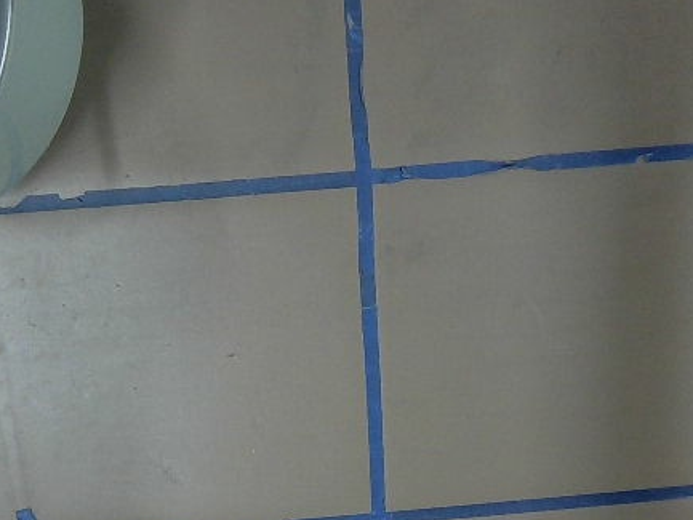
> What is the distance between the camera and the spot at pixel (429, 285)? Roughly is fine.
around 48 centimeters
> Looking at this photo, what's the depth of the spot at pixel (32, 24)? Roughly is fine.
around 33 centimeters
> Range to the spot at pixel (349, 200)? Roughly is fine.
around 47 centimeters
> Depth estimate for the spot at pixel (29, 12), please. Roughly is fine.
around 33 centimeters
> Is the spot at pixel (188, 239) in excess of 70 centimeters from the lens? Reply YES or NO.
NO
